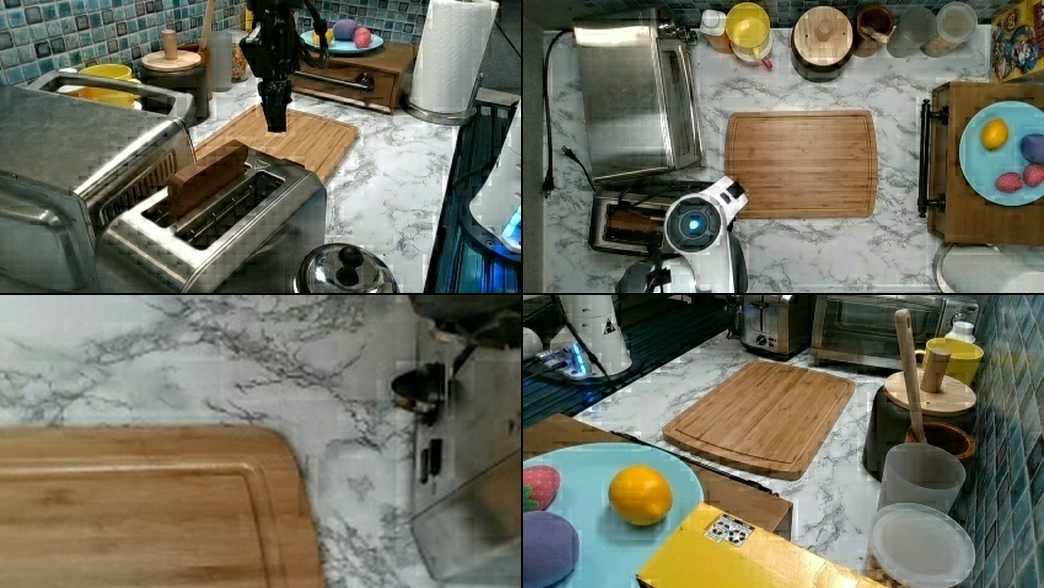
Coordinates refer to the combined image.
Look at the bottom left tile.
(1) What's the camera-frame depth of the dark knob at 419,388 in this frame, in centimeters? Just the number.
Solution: 32.2
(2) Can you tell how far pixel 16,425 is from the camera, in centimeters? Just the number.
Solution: 37.1
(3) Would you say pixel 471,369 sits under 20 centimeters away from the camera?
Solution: No
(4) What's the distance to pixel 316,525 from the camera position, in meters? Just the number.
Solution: 0.366
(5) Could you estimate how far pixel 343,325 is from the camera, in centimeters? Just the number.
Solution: 39.6
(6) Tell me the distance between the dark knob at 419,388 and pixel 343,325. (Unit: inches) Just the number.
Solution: 3.4
